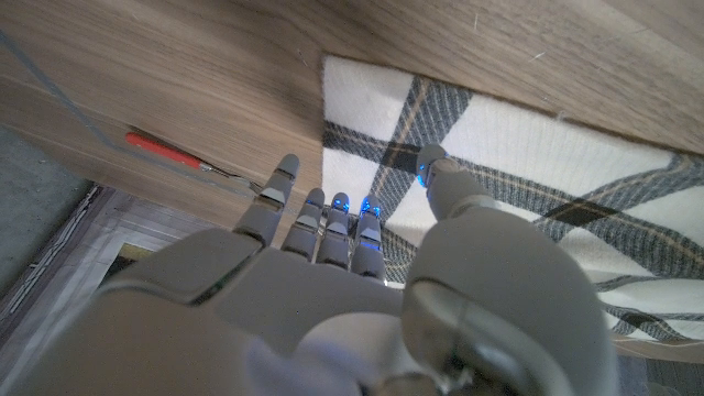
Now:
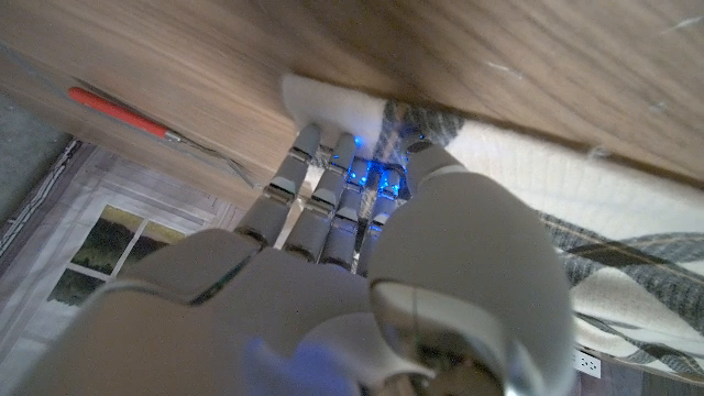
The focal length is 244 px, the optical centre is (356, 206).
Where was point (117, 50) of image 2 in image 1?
[183, 100]
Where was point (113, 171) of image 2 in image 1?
[131, 211]
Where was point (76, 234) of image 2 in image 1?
[95, 273]
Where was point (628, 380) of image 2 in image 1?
[633, 372]
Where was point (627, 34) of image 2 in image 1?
[511, 65]
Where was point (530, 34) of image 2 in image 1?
[464, 68]
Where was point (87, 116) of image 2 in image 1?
[123, 159]
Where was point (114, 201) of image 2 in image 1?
[131, 239]
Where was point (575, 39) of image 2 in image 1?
[487, 68]
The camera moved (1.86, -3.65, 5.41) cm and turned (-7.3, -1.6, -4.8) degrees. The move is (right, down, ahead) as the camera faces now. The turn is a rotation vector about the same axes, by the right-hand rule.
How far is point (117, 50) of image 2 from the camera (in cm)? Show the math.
In image 1: (183, 100)
Lens distortion: small, but non-square pixels can throw off triangulation
Depth ~ 17.7 cm
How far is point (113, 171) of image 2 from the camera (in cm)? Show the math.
In image 1: (131, 211)
Lens distortion: small
With the camera's turn undone = (131, 211) rotated by (7.3, 1.6, 4.8) degrees = (143, 162)
Parallax in x = 143 - 113 = 30 px
Pixels from centre = 143 - 356 = -213 px
Depth = (focal length * move right - pixels from centre * move ahead) / parallax = (244 * 1.86 - (-213) * 5.41) / 30 = (453.84 - (-1152.33)) / 30 = 1606.17 / 30 = 53.5 cm
